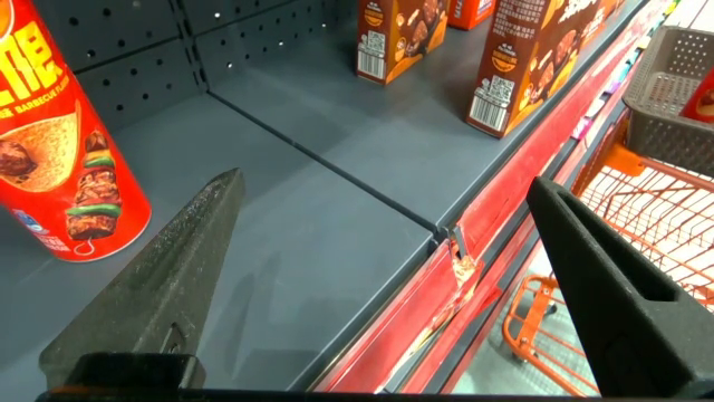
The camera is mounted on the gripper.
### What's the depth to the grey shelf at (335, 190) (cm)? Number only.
28.5

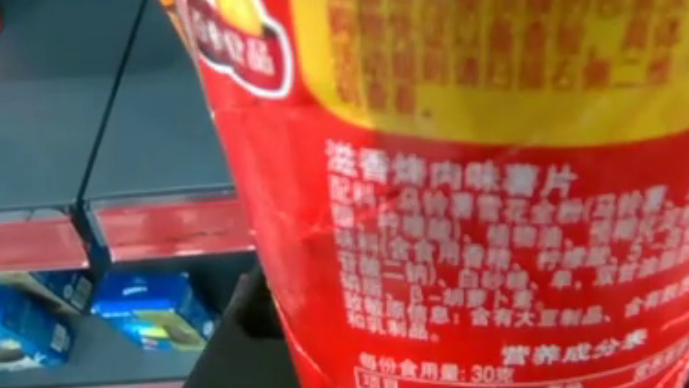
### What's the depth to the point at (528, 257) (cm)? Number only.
4.9

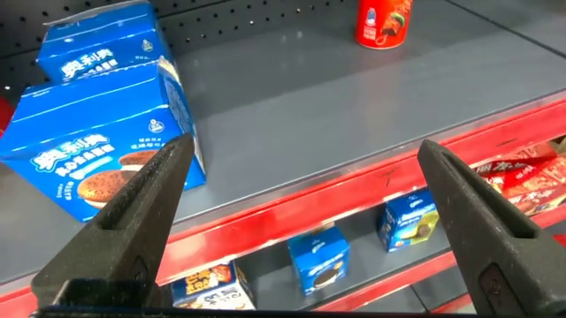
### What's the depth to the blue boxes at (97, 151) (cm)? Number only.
20.3

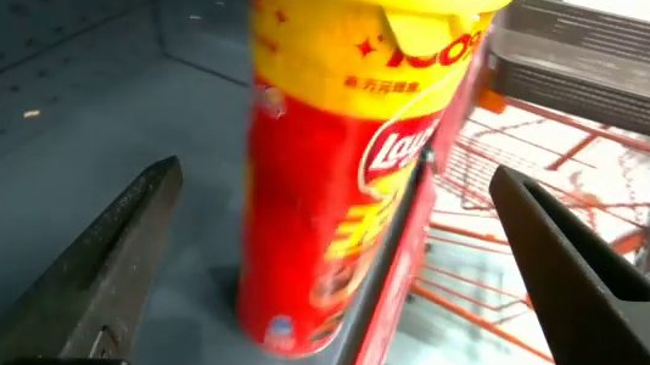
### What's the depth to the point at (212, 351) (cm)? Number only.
21.7

